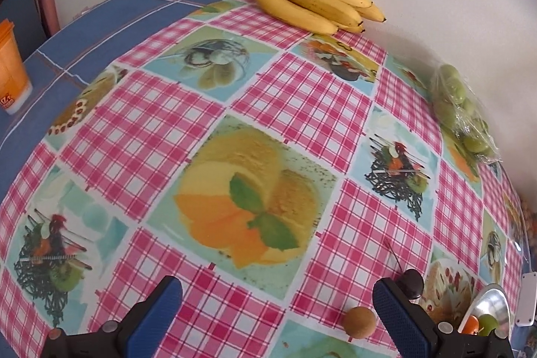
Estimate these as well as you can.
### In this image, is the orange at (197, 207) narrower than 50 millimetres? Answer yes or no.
Yes

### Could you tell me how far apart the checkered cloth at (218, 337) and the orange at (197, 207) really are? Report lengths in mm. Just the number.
94

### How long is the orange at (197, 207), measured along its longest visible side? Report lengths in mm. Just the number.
44

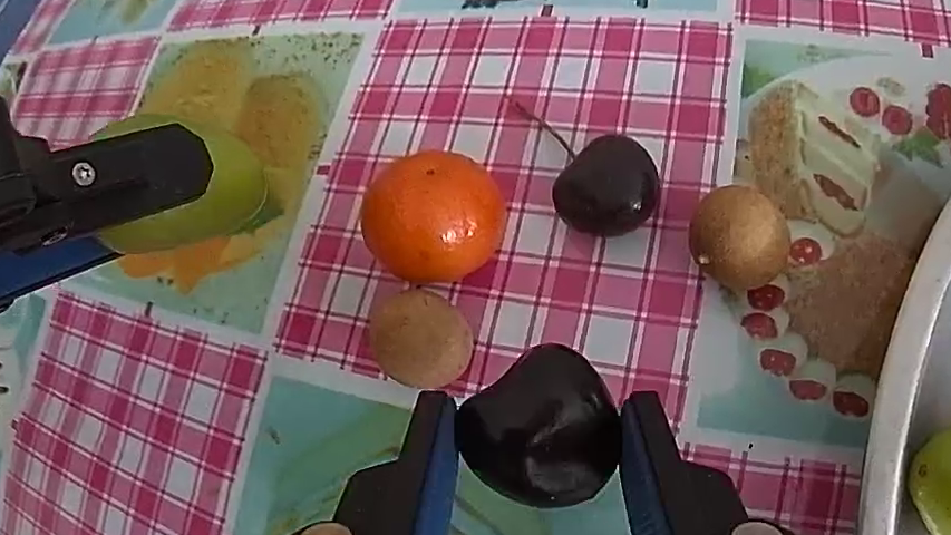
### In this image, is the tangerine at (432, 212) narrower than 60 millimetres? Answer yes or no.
Yes

